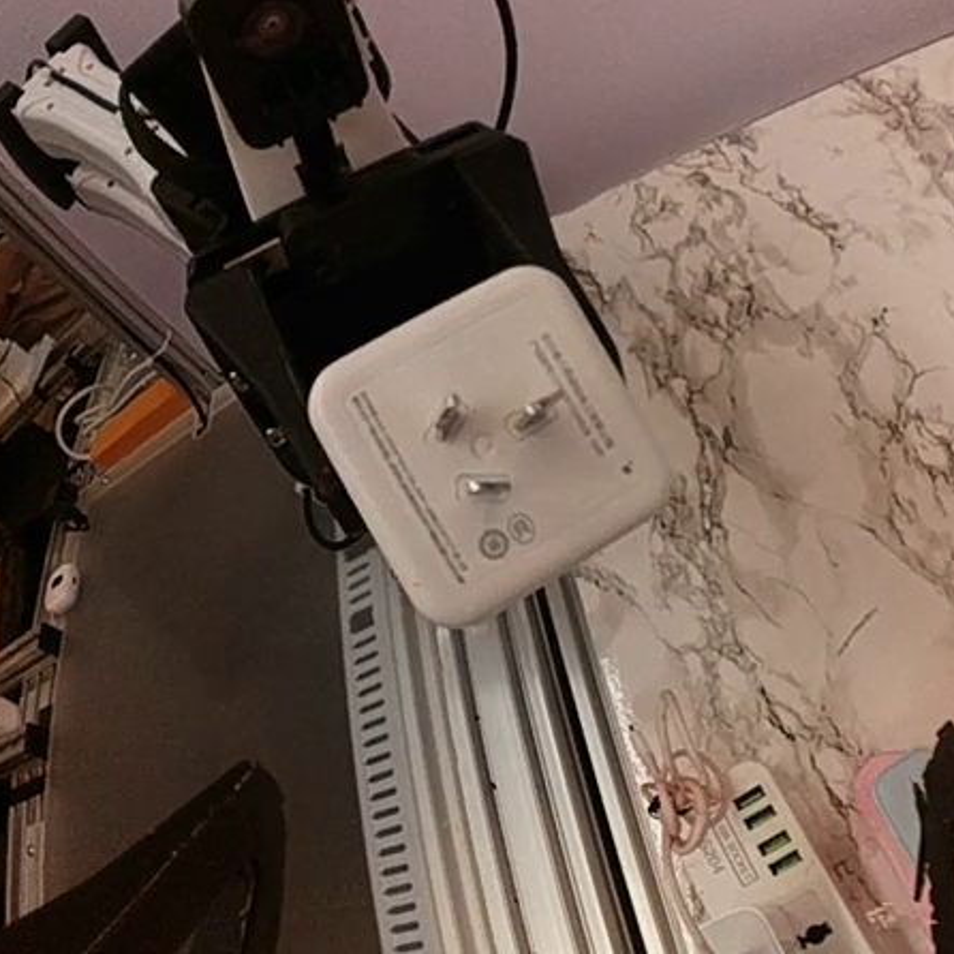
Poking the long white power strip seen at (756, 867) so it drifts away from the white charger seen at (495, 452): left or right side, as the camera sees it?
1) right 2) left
2
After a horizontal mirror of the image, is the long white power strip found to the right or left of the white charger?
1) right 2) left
2
